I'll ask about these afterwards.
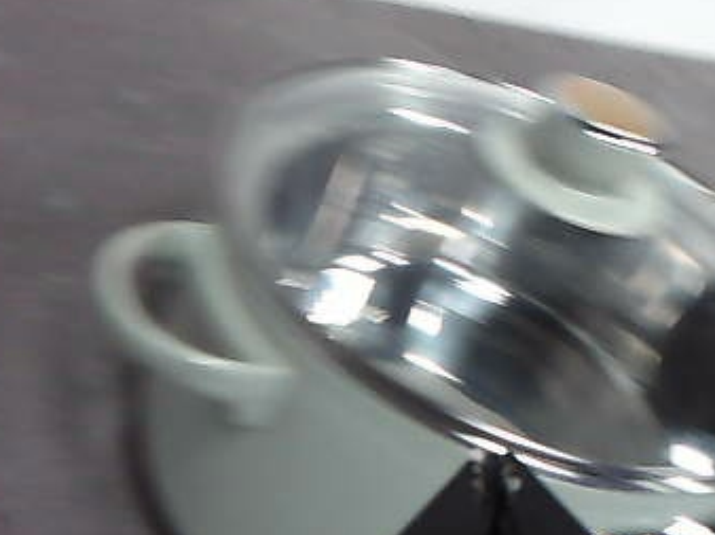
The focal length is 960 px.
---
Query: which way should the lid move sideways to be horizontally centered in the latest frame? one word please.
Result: left
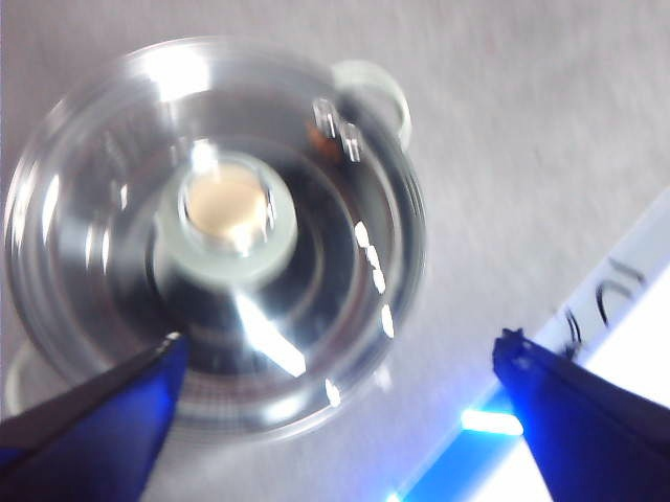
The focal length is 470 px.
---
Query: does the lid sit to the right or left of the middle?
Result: left
